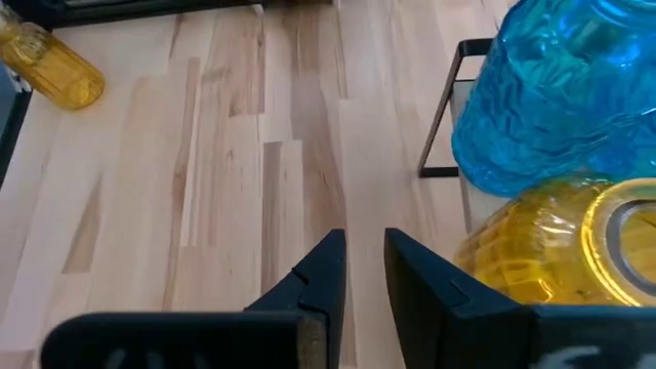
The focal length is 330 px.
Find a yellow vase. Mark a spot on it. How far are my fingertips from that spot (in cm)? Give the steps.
Where the fingertips would meet: at (366, 241), depth ≈ 10.9 cm
Yellow vase: at (59, 75), depth ≈ 38.3 cm
Ahead = object depth − fingertip depth = 38.3 − 10.9 = 27.4 cm
Right of the fingertips ≈ -32.9 cm
Down from the fingertips ≈ -14.6 cm
Total distance = √(ahead² + right² + down²) = √(27.4² + (-32.9)² + (-14.6)²) = 45.2 cm
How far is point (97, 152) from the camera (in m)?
0.396
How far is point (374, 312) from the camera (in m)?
0.305
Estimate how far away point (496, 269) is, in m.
0.117
